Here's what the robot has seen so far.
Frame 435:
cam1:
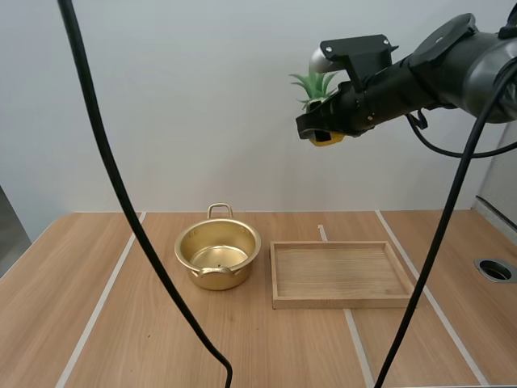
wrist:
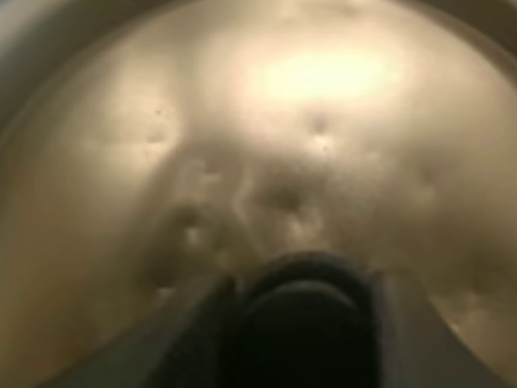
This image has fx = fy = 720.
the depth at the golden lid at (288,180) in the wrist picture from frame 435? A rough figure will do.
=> approximately 15 cm
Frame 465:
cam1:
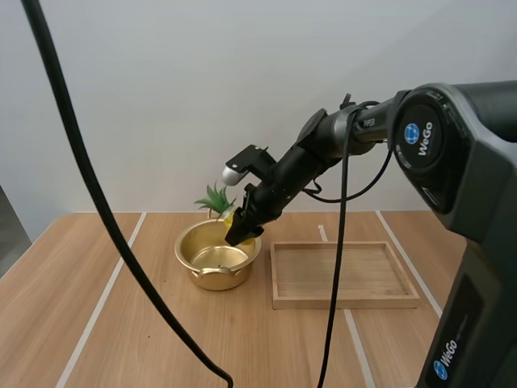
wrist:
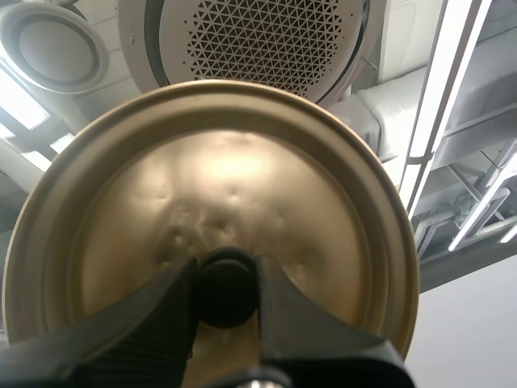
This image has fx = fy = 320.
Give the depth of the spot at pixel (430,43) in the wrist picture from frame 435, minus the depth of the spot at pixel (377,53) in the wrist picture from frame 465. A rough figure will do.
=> -184 cm
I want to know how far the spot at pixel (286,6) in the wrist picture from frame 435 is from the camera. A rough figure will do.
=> approximately 15 cm
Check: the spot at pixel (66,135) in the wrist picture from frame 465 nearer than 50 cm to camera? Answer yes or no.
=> no
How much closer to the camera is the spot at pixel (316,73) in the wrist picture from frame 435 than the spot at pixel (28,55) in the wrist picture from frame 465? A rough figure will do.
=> 84 cm
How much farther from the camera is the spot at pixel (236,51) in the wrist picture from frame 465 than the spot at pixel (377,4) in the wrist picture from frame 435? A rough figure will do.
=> 97 cm
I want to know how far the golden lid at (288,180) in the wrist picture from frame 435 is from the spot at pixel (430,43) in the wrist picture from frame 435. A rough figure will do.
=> approximately 4 cm
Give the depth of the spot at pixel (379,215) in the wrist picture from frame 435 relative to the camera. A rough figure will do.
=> approximately 15 cm
